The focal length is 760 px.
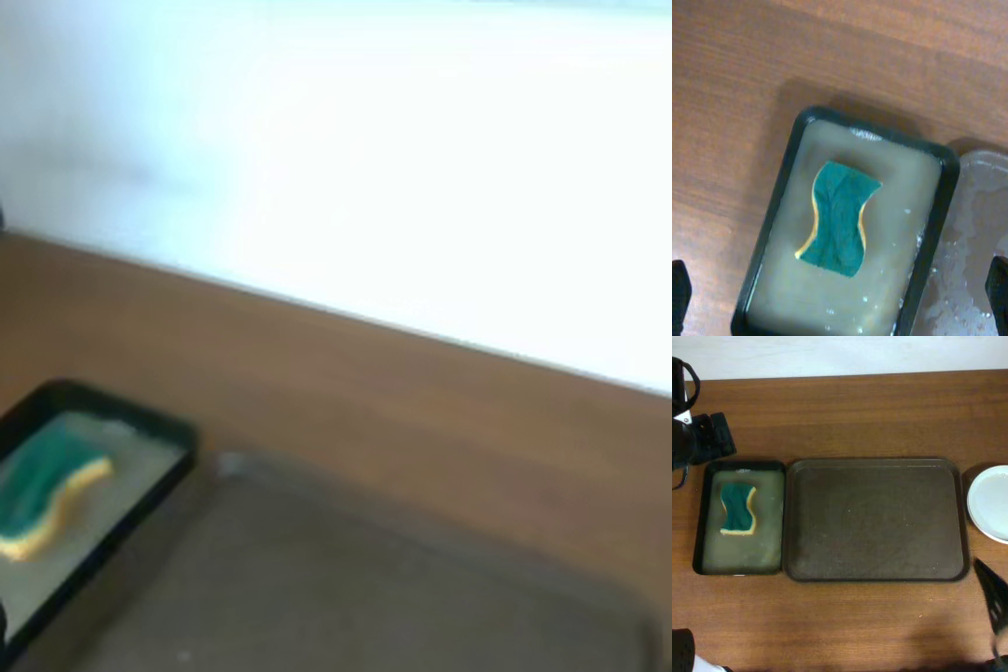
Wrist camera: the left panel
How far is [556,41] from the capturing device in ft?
1.96

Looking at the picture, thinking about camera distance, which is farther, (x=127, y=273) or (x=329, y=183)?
(x=127, y=273)

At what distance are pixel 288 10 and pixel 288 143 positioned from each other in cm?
12.9

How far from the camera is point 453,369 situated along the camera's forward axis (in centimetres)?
76.7

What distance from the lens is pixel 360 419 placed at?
2.354ft

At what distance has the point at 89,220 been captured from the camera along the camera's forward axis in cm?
95.1

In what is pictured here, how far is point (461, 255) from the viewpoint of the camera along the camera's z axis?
0.76 m

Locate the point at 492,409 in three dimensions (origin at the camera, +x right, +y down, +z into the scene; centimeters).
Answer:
(15.1, 7.1, 72.2)

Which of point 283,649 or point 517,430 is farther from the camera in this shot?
point 517,430

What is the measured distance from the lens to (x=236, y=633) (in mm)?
547

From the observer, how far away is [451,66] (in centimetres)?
64.5

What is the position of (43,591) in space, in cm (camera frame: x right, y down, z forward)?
(-22.3, 19.5, 58.0)

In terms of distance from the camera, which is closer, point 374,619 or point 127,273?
point 374,619

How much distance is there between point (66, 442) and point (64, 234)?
0.39 m

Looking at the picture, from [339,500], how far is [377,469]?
0.05 metres

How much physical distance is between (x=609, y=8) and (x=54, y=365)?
61.9 centimetres

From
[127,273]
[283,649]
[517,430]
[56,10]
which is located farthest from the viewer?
[127,273]

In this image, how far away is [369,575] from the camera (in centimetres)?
57.9

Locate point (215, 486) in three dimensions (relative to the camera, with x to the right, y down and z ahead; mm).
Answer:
(-103, 130, 656)

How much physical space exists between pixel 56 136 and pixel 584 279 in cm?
61.2

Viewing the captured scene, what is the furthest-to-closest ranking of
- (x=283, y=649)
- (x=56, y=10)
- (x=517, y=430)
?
(x=56, y=10) → (x=517, y=430) → (x=283, y=649)

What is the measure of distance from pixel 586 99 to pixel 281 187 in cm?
32.3

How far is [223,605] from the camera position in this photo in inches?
22.23
